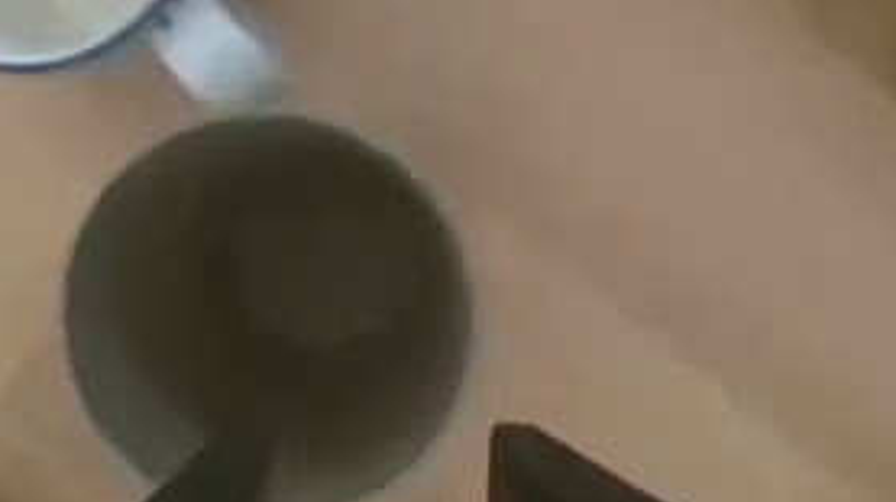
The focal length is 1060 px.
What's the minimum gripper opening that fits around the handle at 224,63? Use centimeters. Approximately 1.8 cm.
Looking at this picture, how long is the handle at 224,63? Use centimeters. Approximately 2.9 cm.
